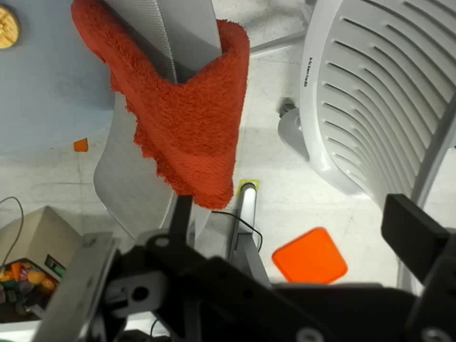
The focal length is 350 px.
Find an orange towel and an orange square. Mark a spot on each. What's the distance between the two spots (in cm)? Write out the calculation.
Orange towel: pixel (187, 113), depth ≈ 30.2 cm
Orange square: pixel (308, 259), depth ≈ 173.4 cm
Difference in the image plane ≈ 65.6 cm
Depth difference = 173.4 - 30.2 = 143.2 cm
Straight-line distance = sqrt(difference in the image plane^2 + depth difference^2) = sqrt(65.6^2 + 143.2^2) = 157.5 cm
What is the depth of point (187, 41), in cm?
28.8
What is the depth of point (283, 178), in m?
1.492
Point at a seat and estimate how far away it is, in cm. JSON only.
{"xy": [411, 60], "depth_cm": 43.0}
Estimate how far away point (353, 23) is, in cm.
56.4
